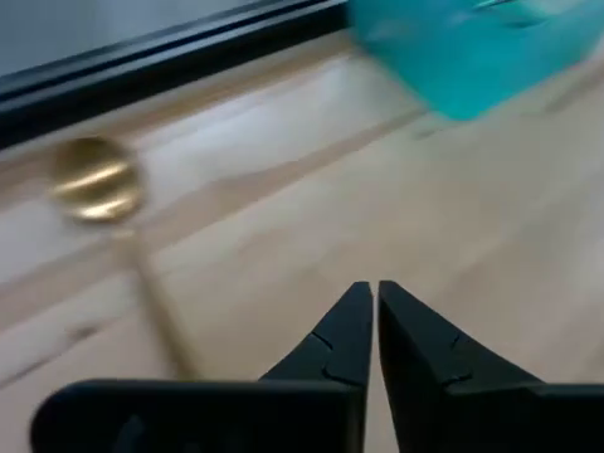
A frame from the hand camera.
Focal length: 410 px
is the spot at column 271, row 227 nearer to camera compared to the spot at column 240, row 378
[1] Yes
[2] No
2
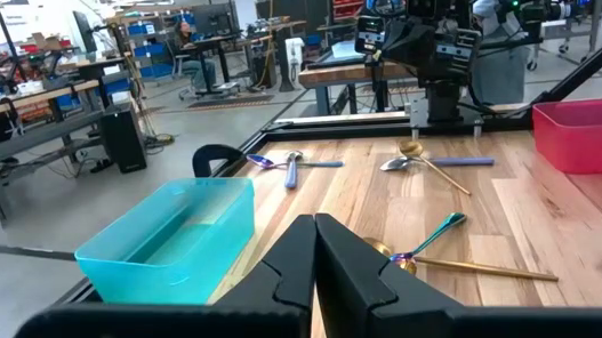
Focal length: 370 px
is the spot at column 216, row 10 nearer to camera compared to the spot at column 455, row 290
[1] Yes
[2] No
2
